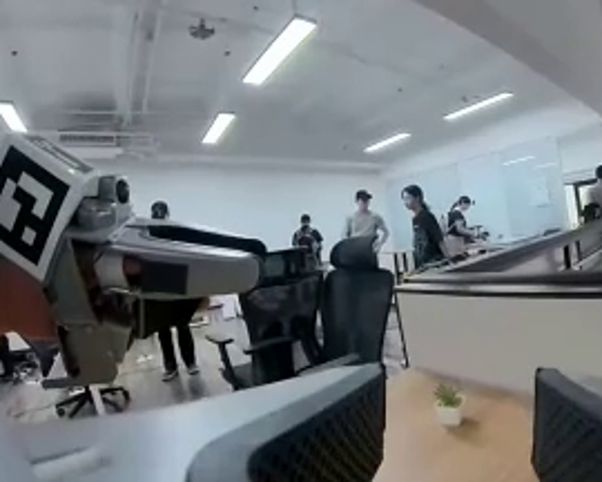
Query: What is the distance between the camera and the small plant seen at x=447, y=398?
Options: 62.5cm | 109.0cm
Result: 62.5cm
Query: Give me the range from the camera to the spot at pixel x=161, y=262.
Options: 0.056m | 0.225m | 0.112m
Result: 0.225m
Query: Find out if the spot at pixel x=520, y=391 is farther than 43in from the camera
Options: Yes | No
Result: No
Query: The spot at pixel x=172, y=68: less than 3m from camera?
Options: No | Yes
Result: No
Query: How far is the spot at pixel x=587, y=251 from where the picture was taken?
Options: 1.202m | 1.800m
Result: 1.800m
